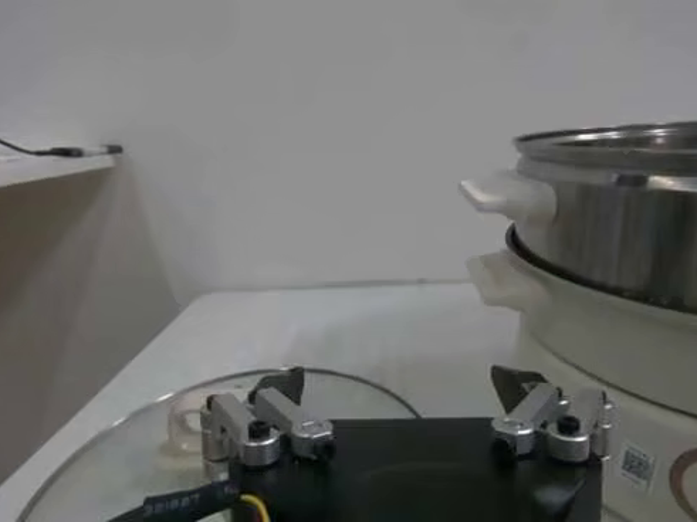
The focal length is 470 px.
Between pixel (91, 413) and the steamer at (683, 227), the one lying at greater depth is pixel (91, 413).
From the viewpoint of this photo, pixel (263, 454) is 155 mm away.
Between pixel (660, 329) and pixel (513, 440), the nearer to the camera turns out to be pixel (513, 440).
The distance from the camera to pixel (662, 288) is 210 mm.
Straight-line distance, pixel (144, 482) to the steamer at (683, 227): 365 mm.
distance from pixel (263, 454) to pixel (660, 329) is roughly 194 mm
